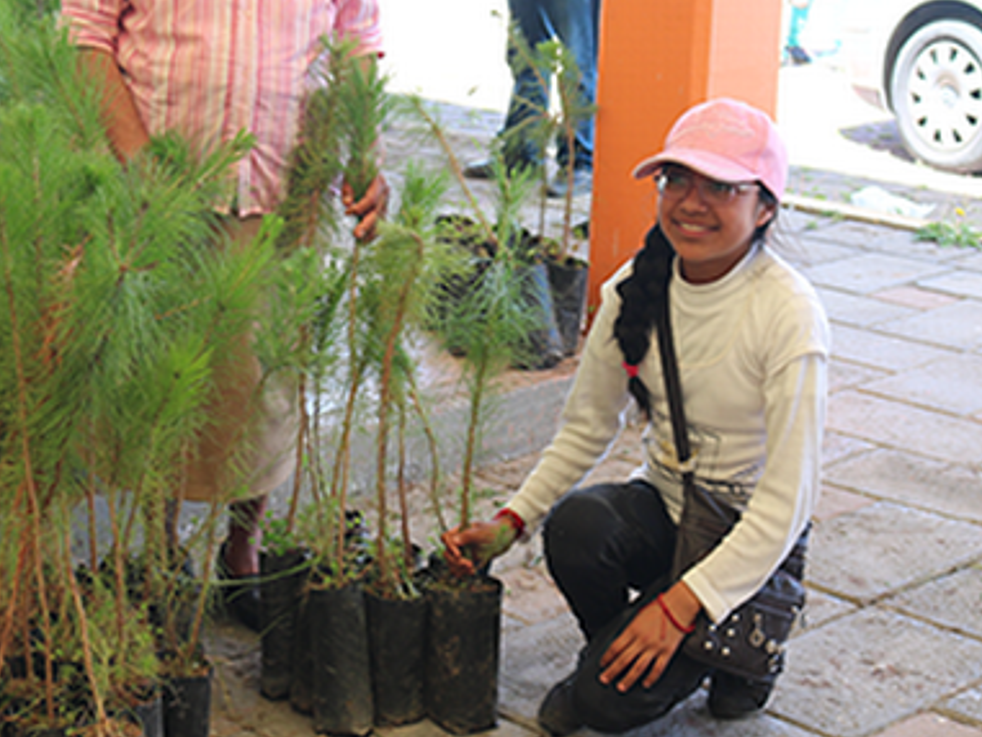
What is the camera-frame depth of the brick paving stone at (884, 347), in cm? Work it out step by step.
Opposite edges: (833, 327), (950, 354)
True size across the line of sight ≈ 38.5 cm
Size in the image = √((950 − 833)² + (354 − 327)²) = 120 px
Focal length ≈ 1760 px
Distance = focal length × true size ÷ size in the image = 1760 × 38.5 ÷ 120 = 564.7 cm
